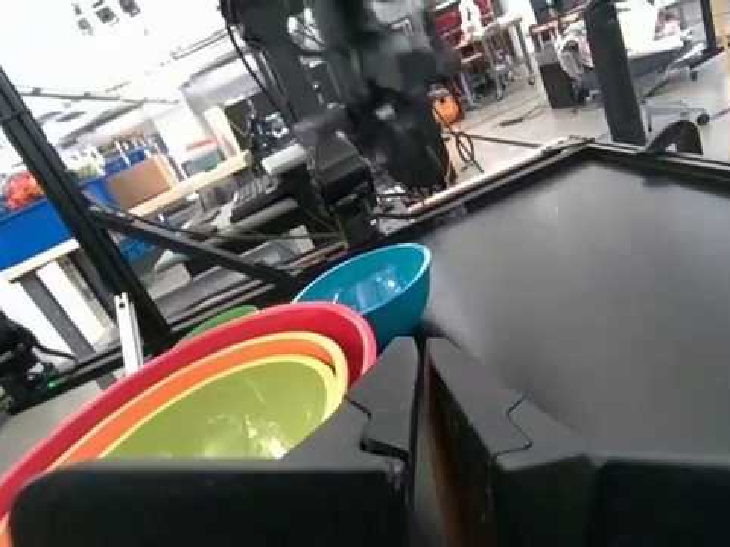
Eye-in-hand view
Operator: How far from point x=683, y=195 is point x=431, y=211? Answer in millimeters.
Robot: 294 millimeters.
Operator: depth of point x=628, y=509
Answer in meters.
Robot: 0.035 meters.
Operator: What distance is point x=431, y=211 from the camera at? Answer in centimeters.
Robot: 67.5 centimeters.
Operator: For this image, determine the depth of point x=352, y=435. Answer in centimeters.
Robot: 6.2 centimeters.
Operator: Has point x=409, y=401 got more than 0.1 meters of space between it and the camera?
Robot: No.
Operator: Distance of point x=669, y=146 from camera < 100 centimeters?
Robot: Yes.
